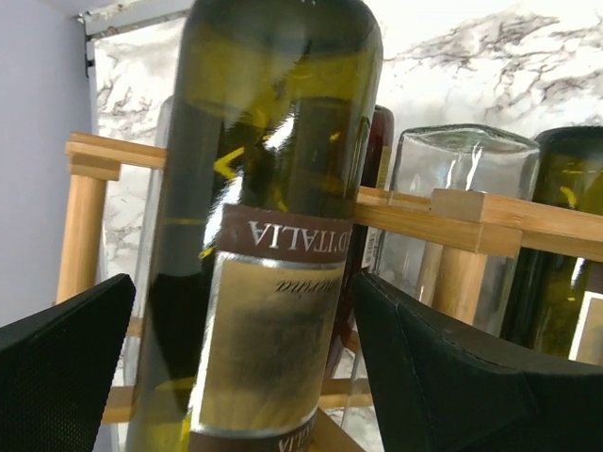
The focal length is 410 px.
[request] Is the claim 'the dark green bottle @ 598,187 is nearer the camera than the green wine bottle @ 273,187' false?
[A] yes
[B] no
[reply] A
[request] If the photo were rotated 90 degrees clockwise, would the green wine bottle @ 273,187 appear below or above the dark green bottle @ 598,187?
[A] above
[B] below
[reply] A
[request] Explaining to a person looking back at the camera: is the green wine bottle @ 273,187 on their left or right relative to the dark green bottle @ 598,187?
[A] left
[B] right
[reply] B
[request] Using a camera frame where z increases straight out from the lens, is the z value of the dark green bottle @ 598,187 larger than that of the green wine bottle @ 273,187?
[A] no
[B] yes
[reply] B
